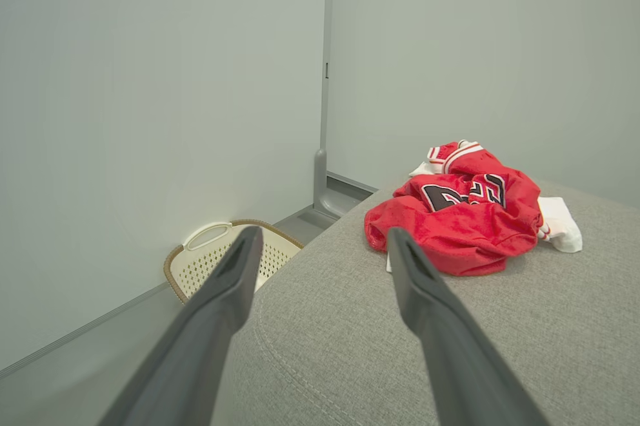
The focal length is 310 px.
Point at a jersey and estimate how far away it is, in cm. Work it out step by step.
Location: (466, 210)
Edges: (400, 187), (536, 233)
Apparent size = √((536 - 400)² + (233 - 187)²) = 144 px
Physical size ≈ 15.5 cm
Depth = focal length · physical size / apparent size = 310 · 15.5 / 144 = 33.4 cm
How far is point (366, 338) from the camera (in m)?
0.254
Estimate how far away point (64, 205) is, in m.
0.452
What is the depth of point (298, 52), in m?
0.670
